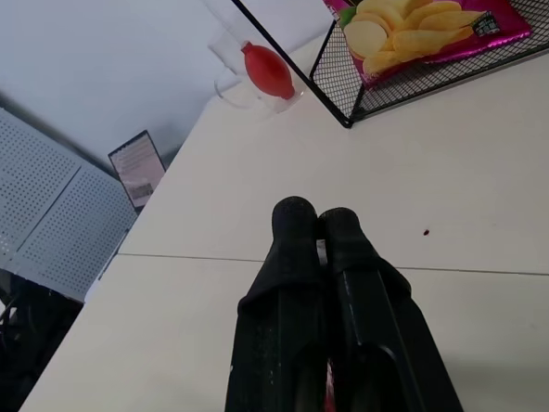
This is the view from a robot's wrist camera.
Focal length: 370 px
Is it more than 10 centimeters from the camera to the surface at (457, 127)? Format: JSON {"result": true}
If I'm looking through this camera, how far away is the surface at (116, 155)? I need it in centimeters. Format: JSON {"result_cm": 109.0}
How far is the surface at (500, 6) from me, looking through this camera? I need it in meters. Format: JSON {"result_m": 0.251}
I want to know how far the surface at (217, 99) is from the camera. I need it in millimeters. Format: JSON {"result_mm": 758}
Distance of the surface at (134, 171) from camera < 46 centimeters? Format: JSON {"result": false}
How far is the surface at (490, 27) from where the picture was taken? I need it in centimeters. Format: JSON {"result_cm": 25.8}
